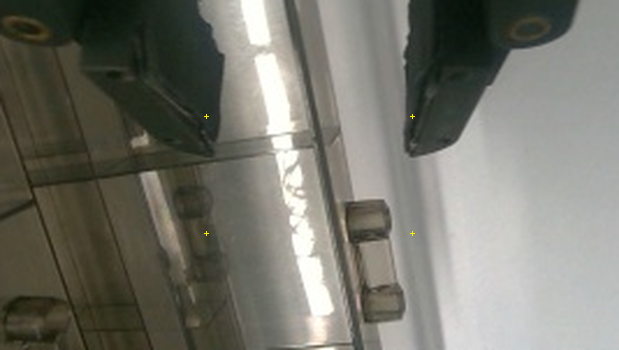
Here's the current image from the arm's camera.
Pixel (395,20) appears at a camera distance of 16.0cm.
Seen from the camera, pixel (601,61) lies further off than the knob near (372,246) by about 2.0cm.
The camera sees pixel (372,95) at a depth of 17.1cm.
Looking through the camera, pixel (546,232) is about 17.1cm away.
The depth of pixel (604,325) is 17.7cm.
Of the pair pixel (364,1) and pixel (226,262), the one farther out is pixel (226,262).
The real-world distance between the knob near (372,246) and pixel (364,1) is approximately 8.2cm.
